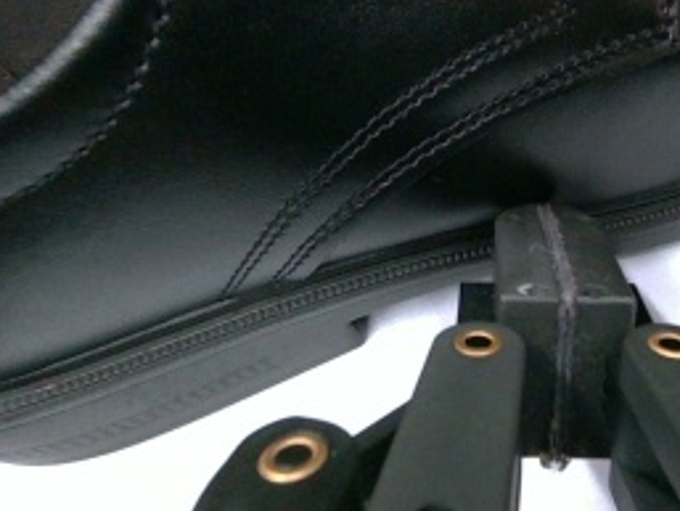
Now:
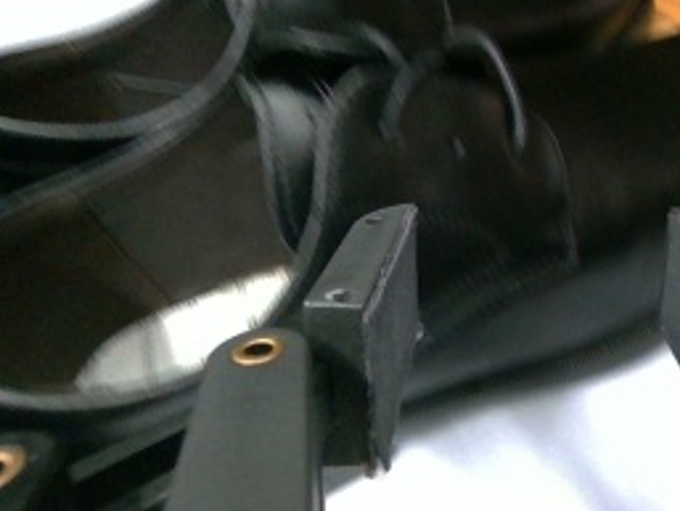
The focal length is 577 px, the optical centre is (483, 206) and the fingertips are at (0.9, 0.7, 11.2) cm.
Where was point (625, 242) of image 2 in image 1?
out of view
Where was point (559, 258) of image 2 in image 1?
[653, 37]
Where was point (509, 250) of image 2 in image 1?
[574, 8]
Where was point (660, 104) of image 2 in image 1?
out of view
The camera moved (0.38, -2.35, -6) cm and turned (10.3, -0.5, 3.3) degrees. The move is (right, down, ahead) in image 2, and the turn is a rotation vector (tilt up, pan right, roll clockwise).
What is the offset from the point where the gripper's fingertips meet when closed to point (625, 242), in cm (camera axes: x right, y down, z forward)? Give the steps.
Match in image 1: out of view, so can't triangulate
Depth ≈ 16.7 cm
Right of the camera = (x - centre x) · depth / focal length = (625 - 483) · 16.7 / 577 = 4.1 cm
Down from the camera = (y - centre y) · depth / focal length = (242 - 206) · 16.7 / 577 = 1.0 cm
From the fingertips = (right, down, depth) - fingertips = (4.1, 1.0, 16.7) - (0.9, 0.7, 11.2) = (3.2, 0.3, 5.5) cm
Would the fingertips close on that exact spot? no
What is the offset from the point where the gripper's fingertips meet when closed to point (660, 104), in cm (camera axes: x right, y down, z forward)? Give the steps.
Match in image 1: out of view, so can't triangulate
Depth ≈ 19.5 cm
Right of the camera = (x - centre x) · depth / focal length = (660 - 483) · 19.5 / 577 = 6.0 cm
Down from the camera = (y - centre y) · depth / focal length = (104 - 206) · 19.5 / 577 = -3.4 cm
From the fingertips = (right, down, depth) - fingertips = (6.0, -3.4, 19.5) - (0.9, 0.7, 11.2) = (5.1, -4.1, 8.3) cm
Would the fingertips close on that exact spot? no
